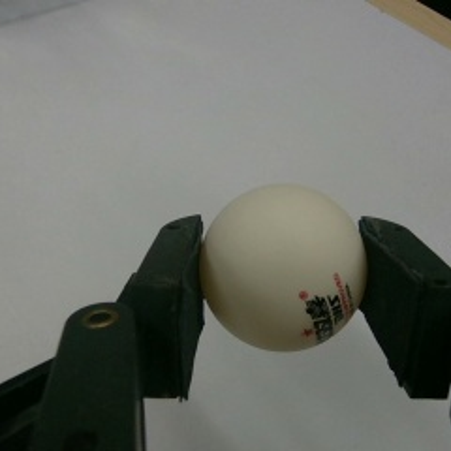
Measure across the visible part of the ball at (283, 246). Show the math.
Physical span: about 3.6 cm
Opposite edges: (283, 185), (283, 350)
Span in pixels = 350 - 185 = 165 px
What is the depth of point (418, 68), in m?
0.322
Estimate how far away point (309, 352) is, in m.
0.184
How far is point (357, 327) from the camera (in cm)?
19.3
